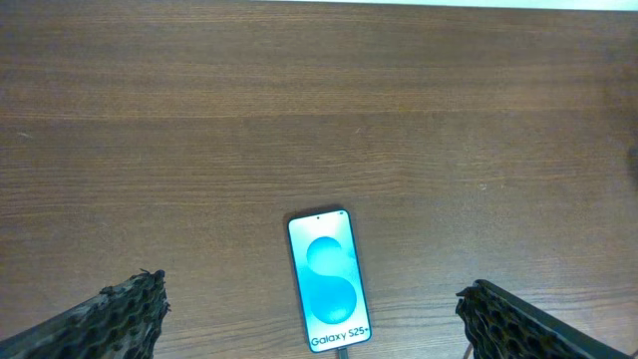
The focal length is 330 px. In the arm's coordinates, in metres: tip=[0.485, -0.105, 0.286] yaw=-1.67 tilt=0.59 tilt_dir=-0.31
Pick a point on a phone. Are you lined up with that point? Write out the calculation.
Phone: pixel (320, 230)
Spot straight below the gripper: (284, 236)
Gap right in the image ≈ 0.041 m
Gap up in the image ≈ 0.007 m
Image right, in the arm's axes = (cos(yaw), sin(yaw)) = (cos(-1.67), sin(-1.67)) = (-0.099, -0.995)
Image up, in the arm's axes = (-sin(yaw), cos(yaw)) = (0.995, -0.099)
Move = gap right * image right + gap up * image up = 0.041 * (-0.099, -0.995) + 0.007 * (0.995, -0.099) = (0.003, -0.041) m
Target = tip + move = (0.485, -0.105) + (0.003, -0.041) = (0.488, -0.146) m
Distance to move = sqrt(0.003^2 + (-0.041)^2) = 0.041 m
Lined up (within 0.02 m)? 0.041 >= 0.02, so no
